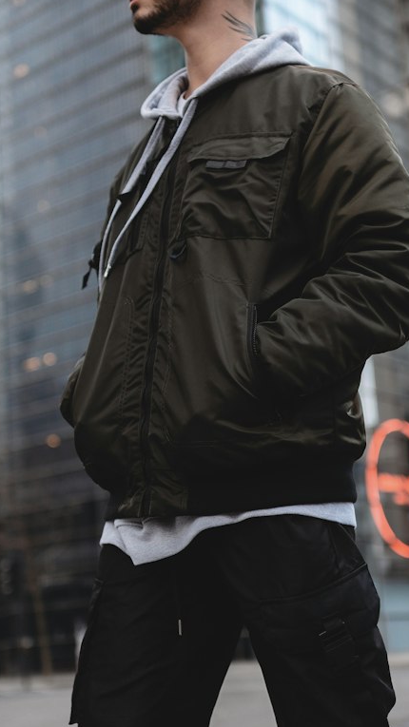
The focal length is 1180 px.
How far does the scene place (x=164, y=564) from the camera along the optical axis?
1936 millimetres

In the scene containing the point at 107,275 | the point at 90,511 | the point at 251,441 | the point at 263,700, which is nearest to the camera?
the point at 251,441

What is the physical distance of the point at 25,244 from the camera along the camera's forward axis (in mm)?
42312

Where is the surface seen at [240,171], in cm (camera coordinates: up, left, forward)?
(32, -6, 201)

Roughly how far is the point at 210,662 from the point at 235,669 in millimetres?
25145

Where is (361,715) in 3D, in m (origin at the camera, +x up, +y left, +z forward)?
(-0.54, -0.24, 1.77)

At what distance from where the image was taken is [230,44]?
2.30 m

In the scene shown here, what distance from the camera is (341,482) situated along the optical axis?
6.26 ft

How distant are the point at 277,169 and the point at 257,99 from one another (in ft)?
0.57

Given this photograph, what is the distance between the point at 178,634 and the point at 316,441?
1.34 feet

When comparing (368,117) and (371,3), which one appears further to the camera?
(371,3)

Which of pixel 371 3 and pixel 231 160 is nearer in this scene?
pixel 231 160

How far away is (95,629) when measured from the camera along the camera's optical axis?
198 centimetres

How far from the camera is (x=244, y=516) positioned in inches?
72.9

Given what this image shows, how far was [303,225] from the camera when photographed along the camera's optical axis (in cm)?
202

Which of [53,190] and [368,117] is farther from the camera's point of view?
[53,190]

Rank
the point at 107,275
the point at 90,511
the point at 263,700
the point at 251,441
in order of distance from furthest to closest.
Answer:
the point at 90,511 → the point at 263,700 → the point at 107,275 → the point at 251,441

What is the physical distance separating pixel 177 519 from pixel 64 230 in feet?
129

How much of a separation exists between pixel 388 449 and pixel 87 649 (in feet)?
110

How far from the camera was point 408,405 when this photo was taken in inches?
1473

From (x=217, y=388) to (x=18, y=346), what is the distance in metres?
40.5

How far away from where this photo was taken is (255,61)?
2.14m

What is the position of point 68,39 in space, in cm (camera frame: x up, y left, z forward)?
(1130, 471, 4218)
